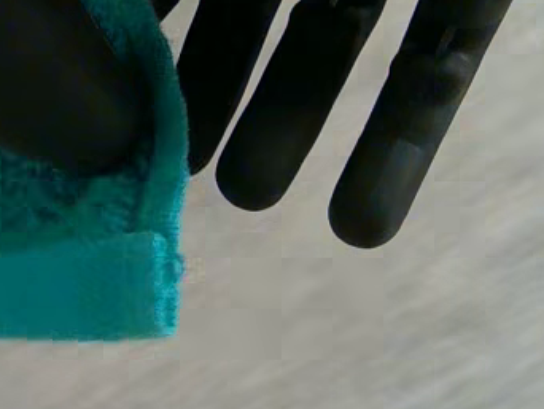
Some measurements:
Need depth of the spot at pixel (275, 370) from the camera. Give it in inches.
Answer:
Approx. 23.3in
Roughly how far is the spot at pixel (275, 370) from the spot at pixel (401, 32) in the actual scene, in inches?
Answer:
Approx. 13.0in
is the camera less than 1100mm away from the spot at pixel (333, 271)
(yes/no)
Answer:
Yes
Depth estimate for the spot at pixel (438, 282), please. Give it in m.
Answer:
Approx. 0.625m
